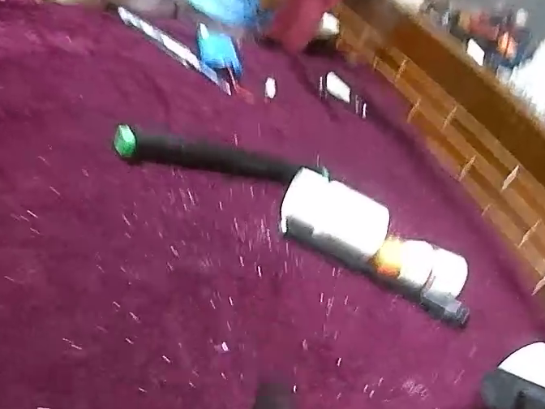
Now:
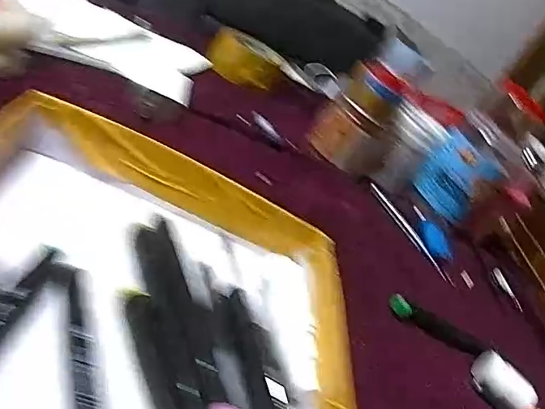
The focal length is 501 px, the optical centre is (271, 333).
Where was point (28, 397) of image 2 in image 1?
out of view
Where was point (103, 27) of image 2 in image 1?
out of view
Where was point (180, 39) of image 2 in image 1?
out of view
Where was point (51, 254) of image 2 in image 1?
out of view
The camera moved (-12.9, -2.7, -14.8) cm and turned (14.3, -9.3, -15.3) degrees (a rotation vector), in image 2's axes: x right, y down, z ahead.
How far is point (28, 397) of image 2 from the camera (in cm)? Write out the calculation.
Match in image 1: out of view, so can't triangulate
Depth by eye ~ 19.1 cm
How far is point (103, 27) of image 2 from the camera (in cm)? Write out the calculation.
Match in image 1: out of view, so can't triangulate
Depth by eye ~ 49.3 cm
